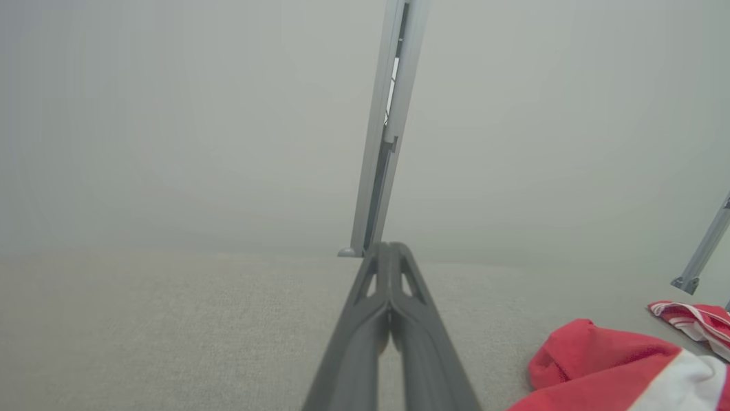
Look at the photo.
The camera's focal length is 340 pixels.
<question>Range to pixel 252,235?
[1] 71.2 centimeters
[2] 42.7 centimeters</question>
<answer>1</answer>
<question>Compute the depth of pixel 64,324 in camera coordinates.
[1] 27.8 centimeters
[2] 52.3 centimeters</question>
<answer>1</answer>
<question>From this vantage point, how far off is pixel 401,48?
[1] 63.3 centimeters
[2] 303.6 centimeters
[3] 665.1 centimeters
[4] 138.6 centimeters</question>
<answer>1</answer>
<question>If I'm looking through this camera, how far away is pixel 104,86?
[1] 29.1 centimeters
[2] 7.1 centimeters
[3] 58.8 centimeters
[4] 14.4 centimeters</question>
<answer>3</answer>
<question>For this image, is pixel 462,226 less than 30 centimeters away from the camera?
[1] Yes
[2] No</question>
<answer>2</answer>
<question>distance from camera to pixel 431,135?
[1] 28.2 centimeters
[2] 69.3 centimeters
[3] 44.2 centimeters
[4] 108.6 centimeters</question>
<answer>2</answer>
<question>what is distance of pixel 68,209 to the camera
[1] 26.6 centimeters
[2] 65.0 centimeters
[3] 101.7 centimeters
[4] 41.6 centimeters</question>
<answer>2</answer>
